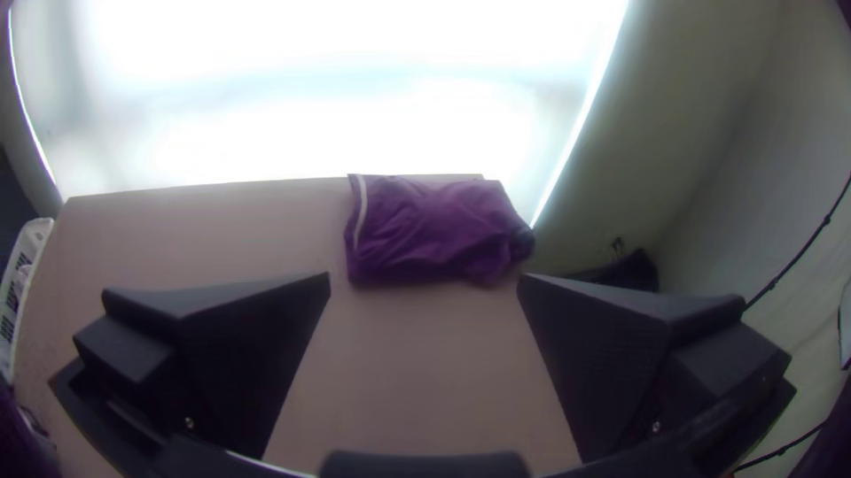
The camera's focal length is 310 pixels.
Question: Estimate the camera's range to the cloth at pixel (433, 231).
Answer: Roughly 0.441 m.

Question: From the image, estimate how long the cloth at pixel (433, 231) really is.
Answer: Roughly 0.276 m.

